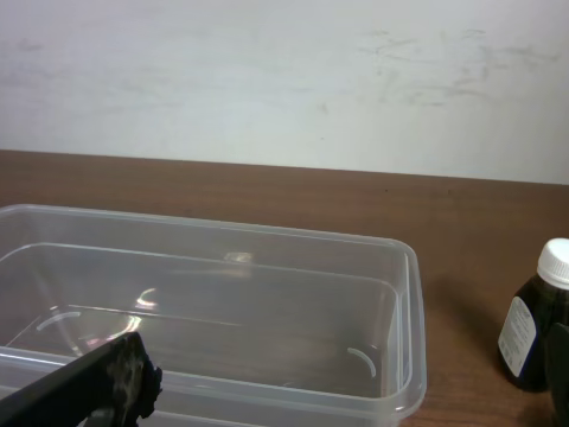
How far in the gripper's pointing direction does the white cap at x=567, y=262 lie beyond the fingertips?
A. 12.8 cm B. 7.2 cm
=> A.
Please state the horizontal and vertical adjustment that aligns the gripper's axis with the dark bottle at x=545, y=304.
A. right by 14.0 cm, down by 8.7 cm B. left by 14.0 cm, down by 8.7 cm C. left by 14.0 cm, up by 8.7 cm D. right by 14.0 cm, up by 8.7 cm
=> A.
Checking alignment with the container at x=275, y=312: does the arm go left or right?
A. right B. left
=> B.
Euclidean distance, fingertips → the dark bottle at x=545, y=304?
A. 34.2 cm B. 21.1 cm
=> B.
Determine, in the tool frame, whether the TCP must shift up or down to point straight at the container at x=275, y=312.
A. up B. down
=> B.
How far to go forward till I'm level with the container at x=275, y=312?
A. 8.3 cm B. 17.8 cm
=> B.
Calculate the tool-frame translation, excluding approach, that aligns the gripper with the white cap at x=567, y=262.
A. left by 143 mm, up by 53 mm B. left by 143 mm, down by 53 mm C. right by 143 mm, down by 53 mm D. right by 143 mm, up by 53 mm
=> C.
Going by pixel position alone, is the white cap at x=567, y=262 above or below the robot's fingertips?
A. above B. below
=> A.
